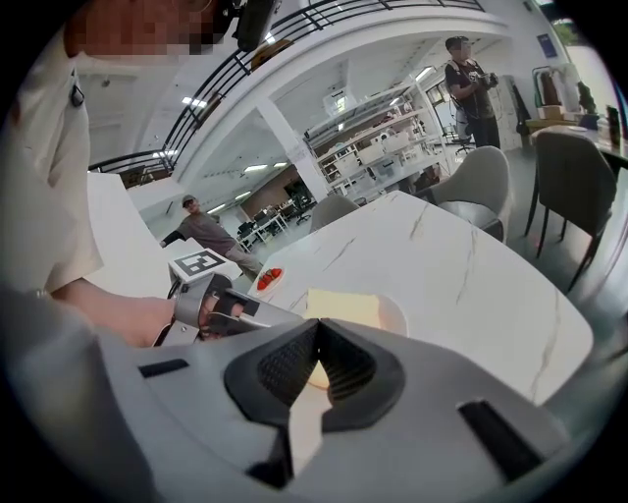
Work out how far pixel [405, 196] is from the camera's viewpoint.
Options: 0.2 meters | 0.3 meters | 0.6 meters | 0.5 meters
0.5 meters
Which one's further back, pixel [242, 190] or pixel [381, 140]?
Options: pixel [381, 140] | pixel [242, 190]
pixel [242, 190]
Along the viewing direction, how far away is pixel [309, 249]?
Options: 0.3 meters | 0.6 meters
0.6 meters
